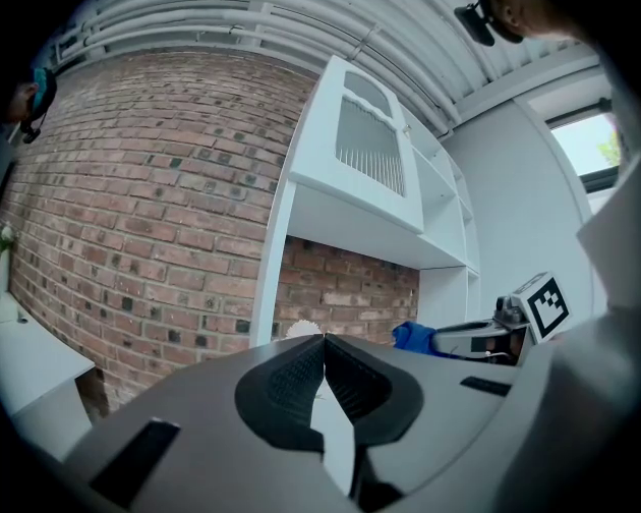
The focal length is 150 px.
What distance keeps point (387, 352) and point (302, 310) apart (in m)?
0.449

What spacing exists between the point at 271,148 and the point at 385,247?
1.823ft

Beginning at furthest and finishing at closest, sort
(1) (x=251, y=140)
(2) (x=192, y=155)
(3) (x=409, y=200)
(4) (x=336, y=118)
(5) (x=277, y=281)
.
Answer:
(1) (x=251, y=140), (2) (x=192, y=155), (3) (x=409, y=200), (4) (x=336, y=118), (5) (x=277, y=281)

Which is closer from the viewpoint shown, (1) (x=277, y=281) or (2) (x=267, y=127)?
(1) (x=277, y=281)

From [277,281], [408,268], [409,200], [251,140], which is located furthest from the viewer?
[408,268]

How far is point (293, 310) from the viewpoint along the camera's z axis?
1.587 ft

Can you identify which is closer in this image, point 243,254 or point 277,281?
point 277,281

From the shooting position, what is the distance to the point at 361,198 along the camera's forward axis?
0.230 meters

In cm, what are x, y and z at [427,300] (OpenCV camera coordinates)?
(49.1, 20.3, 60.8)

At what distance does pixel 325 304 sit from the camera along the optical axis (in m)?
0.534

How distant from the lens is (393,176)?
291 mm

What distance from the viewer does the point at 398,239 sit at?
14.04 inches

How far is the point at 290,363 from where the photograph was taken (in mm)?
72

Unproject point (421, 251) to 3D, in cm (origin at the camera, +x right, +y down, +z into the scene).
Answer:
(30.8, -1.4, 42.0)

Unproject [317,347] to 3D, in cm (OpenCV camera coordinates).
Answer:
(-0.2, 6.4, 9.9)

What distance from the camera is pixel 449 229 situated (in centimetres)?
55.4

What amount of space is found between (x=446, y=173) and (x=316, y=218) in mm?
757

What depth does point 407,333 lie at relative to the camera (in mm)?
196

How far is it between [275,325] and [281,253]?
36.1 centimetres

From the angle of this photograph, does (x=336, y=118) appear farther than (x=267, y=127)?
No

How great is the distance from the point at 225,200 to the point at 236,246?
0.157 metres

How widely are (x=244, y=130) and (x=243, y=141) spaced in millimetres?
63

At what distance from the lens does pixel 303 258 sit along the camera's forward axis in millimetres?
519
